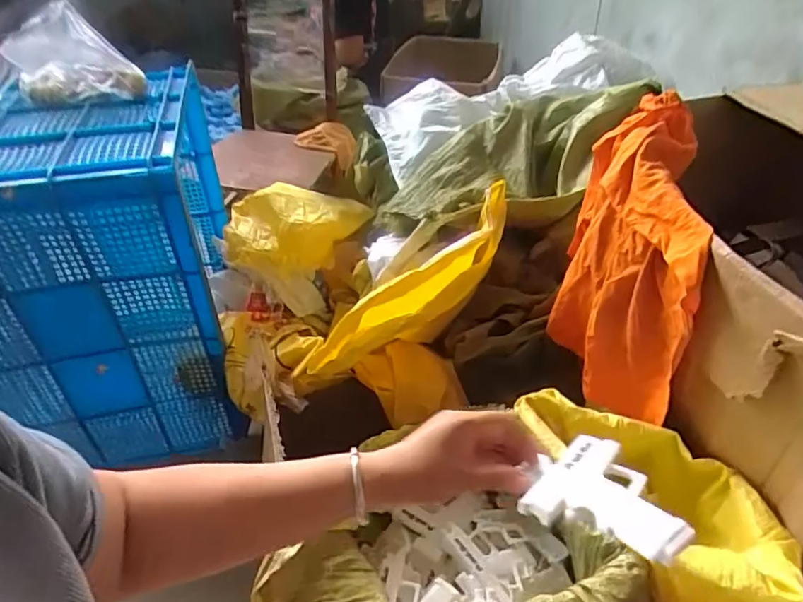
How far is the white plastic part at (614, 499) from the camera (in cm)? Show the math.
Edge pixels: (532, 483), (694, 537)
Actual size ≈ 13.6 cm
Apparent size = √((694 − 532)² + (537 − 483)²) = 171 px
Focal length ≈ 550 px
Depth = focal length × actual size / apparent size = 550 × 13.6 / 171 = 43.7 cm
